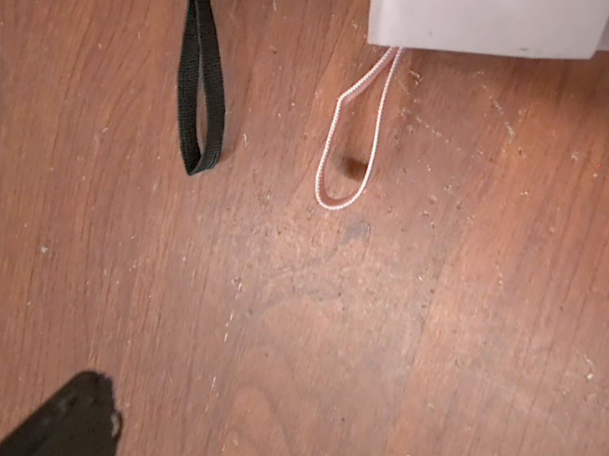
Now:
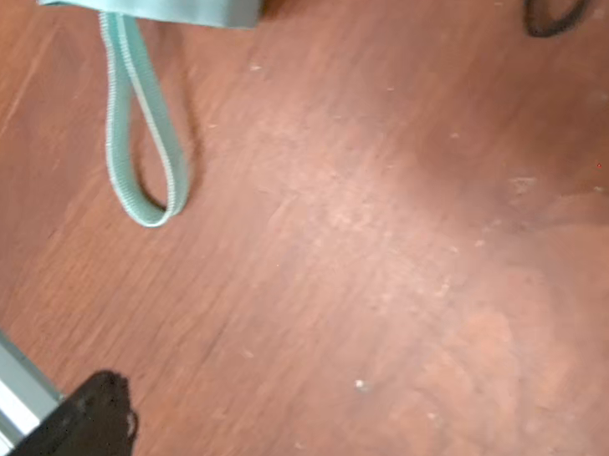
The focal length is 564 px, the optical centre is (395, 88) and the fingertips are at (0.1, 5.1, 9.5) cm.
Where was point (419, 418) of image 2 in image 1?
out of view
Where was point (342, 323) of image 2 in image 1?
[156, 430]
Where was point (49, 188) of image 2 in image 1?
out of view
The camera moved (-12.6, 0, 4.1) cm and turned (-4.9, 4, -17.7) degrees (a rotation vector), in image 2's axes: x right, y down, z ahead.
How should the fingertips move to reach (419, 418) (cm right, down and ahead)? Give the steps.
Same point in image 1: out of view, so can't triangulate
Depth by eye: about 18.2 cm
Right of the camera: about 0.8 cm
Down from the camera: about 9.9 cm
Offset = (right, down, depth) - fingertips = (0.8, 9.9, 18.2) - (0.1, 5.1, 9.5) = (0.7, 4.8, 8.7) cm
If I closed now, would that point be between the fingertips? no
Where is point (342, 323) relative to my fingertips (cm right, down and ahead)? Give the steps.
Same point in image 1: (156, 430)
Lens distortion: small
Corrected for the turn = (156, 430) rotated by (4.9, -4, 17.7) degrees = (33, 287)
Shift in x = 33 - 342 = -309 px
Pixels from centre = 33 - 395 = -362 px
Depth = (focal length * move right - pixels from centre * move ahead) / shift = (564 * (-12.6) - (-362) * 4.1) / (-309) = (-7106.4 - (-1484.2)) / (-309) = -5622.2 / (-309) = 18.2 cm
Right of the camera: about -1.7 cm
Down from the camera: about 7.1 cm
Offset = (right, down, depth) - fingertips = (-1.7, 7.1, 18.2) - (0.1, 5.1, 9.5) = (-1.8, 2.0, 8.7) cm
If I closed now, would that point be between the fingertips? no
